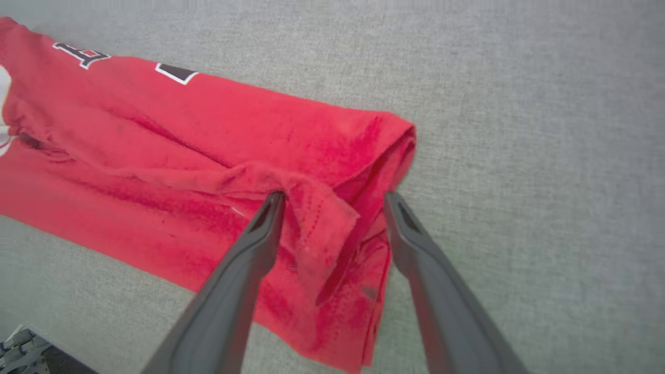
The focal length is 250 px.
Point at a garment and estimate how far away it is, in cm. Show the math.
Location: (151, 148)
Edges: (163, 278), (214, 76)
Size in the image = √((214 - 163)² + (278 - 76)²) = 208 px
Real size ≈ 12.7 cm
Distance = focal length × real size / size in the image = 250 × 12.7 / 208 = 15.3 cm
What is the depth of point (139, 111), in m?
0.16
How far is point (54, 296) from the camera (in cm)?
16.2
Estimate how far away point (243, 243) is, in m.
0.08
